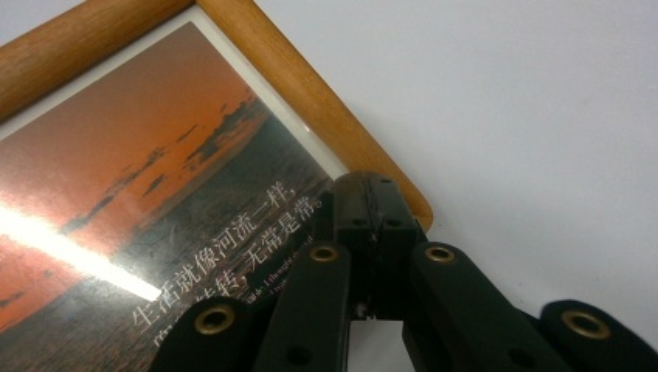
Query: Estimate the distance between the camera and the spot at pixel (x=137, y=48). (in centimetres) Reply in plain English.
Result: It's about 11.7 cm away.
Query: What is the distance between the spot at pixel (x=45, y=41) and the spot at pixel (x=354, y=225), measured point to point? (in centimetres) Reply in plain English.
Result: About 10.9 cm, straight-line.
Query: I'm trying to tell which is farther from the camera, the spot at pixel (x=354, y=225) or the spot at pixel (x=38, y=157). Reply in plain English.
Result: The spot at pixel (x=38, y=157), by depth.
